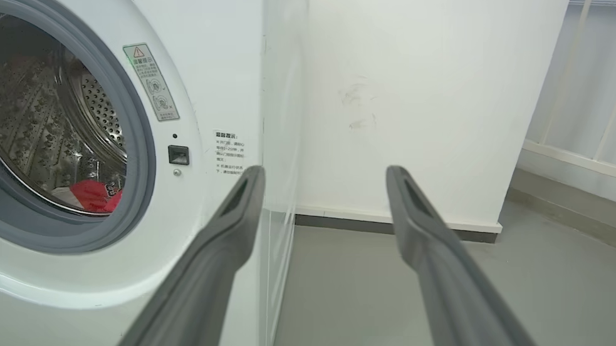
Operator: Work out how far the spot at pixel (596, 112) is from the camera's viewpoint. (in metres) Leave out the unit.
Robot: 1.187
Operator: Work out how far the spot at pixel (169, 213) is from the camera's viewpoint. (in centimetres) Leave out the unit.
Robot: 39.6
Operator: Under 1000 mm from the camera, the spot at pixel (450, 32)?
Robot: yes
